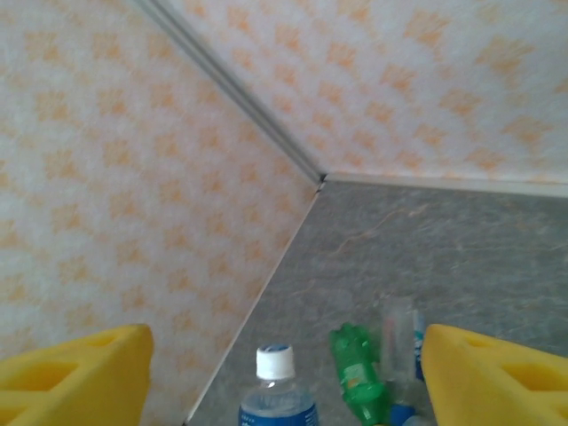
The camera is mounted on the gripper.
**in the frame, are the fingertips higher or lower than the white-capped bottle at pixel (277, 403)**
Higher.

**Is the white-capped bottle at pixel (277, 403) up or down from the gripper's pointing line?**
down

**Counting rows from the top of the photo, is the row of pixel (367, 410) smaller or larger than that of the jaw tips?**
Larger.

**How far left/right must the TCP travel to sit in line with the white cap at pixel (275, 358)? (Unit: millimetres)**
left by 10

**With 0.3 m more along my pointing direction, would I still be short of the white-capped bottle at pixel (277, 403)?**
No.

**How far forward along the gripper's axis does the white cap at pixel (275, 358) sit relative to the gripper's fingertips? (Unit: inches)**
5.2

